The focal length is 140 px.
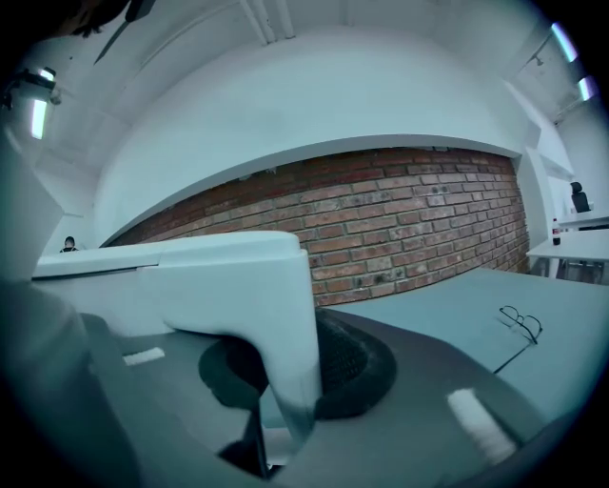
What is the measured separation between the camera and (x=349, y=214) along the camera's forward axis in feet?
1.986

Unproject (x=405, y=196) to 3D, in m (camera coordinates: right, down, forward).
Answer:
(0.470, -0.187, 0.567)

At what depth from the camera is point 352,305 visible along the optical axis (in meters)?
0.559

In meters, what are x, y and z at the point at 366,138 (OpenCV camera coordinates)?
(0.261, -0.409, 0.498)

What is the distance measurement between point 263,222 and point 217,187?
0.369 meters

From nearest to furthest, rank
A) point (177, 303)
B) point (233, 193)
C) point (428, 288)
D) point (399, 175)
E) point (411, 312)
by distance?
point (177, 303) → point (411, 312) → point (428, 288) → point (399, 175) → point (233, 193)

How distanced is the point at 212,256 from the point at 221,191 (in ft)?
2.668

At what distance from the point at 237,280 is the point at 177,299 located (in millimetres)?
42

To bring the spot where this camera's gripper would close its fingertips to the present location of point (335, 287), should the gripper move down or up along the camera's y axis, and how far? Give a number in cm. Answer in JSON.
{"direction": "down", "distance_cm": 16.4}

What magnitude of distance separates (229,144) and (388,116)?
0.741 meters

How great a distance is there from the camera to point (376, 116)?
0.476m

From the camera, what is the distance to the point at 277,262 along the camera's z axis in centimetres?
6.7

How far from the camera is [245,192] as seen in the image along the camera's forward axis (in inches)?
27.17

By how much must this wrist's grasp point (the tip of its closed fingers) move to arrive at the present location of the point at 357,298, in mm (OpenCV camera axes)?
(241, 215, 469)

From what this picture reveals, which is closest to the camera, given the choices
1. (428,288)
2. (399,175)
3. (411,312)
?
(411,312)

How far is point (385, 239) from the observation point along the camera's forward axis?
1.881 feet

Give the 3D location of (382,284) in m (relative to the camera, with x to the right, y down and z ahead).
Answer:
(0.341, 0.205, 0.563)

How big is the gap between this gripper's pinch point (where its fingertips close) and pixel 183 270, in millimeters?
81

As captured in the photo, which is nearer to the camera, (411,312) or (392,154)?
(411,312)

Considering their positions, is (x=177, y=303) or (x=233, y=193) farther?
(x=233, y=193)

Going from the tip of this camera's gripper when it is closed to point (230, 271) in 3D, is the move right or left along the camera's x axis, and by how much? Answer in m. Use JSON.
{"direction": "left", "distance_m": 0.029}

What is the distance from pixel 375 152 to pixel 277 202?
536mm

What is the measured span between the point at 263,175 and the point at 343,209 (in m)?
0.431

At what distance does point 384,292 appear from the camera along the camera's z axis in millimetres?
559

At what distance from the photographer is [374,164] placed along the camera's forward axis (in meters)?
0.595

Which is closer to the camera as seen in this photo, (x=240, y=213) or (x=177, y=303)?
(x=177, y=303)

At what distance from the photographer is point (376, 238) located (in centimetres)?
58.1
